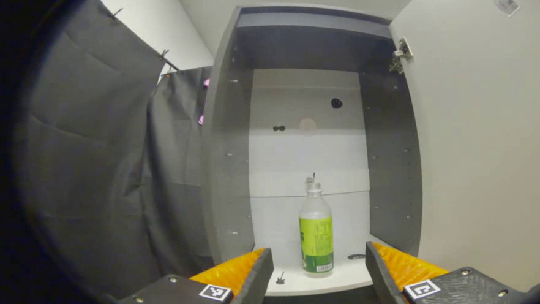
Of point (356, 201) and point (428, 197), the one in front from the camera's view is point (428, 197).
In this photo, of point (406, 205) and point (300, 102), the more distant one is point (300, 102).
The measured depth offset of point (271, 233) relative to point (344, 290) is 29.2 cm.
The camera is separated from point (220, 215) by 30.1 cm.
